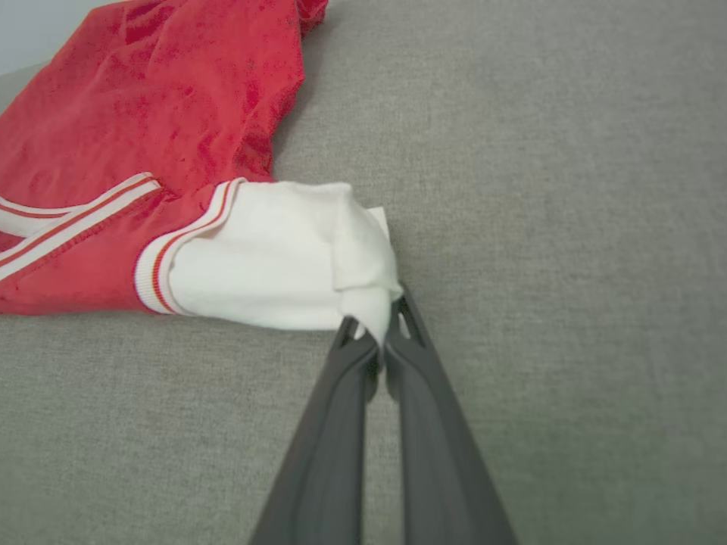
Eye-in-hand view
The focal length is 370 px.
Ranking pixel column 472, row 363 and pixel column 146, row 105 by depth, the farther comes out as pixel column 146, row 105.
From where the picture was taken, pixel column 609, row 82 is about 18.8 centimetres away.
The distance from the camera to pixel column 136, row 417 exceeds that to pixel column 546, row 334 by 3.1 centimetres.
